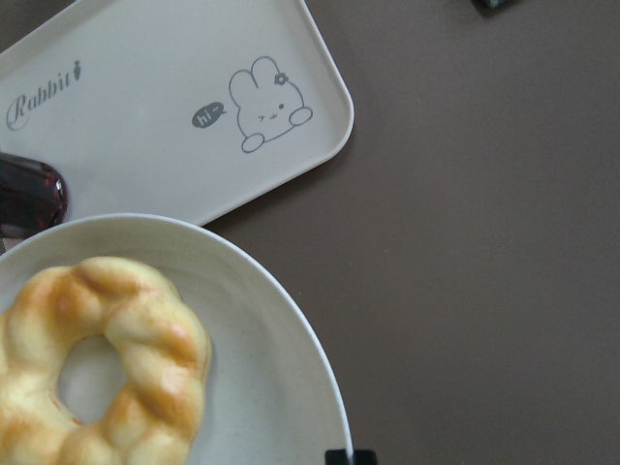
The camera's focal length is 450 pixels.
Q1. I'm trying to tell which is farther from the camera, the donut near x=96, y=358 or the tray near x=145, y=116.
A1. That would be the tray.

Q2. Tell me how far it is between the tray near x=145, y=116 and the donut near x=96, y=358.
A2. It comes to 23.2 cm.

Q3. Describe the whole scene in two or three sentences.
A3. A golden, lumpy ring-shaped bread sits in a round whitish dish at the lower left of a brownish-grey surface. Behind it is a white tray printed with the word "Rabbit" and a winking cartoon bunny saying "hi". A dark red, glossy object is partly visible at the left edge.

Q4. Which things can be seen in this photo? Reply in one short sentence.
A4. A ring-shaped bread on a round dish, a white rabbit-themed tray, a dark red shiny object and small dark items at the edges are in view.

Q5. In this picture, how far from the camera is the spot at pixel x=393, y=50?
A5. About 32.6 cm.

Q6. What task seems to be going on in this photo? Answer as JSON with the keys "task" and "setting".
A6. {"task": "handling or arranging food and tableware", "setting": "a plain brownish-grey surface"}

